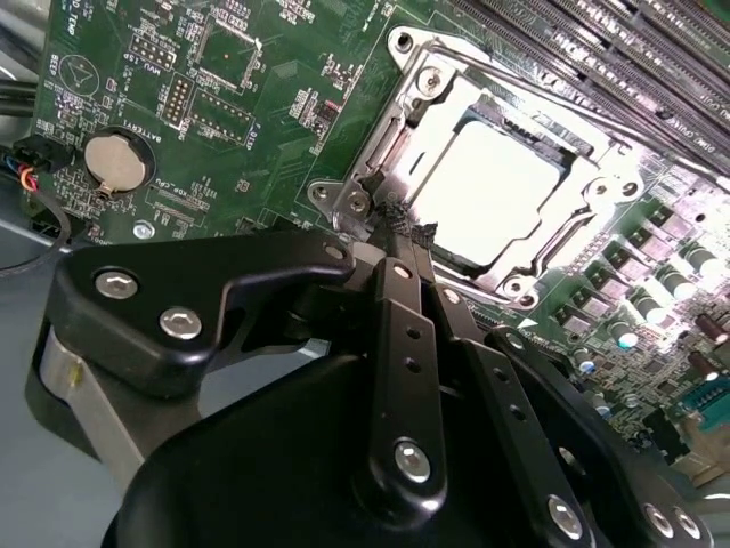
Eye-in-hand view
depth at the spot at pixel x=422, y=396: 7.5 cm.
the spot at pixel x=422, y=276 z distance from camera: 12.8 cm.
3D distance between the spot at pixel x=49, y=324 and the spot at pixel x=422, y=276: 8.7 cm.
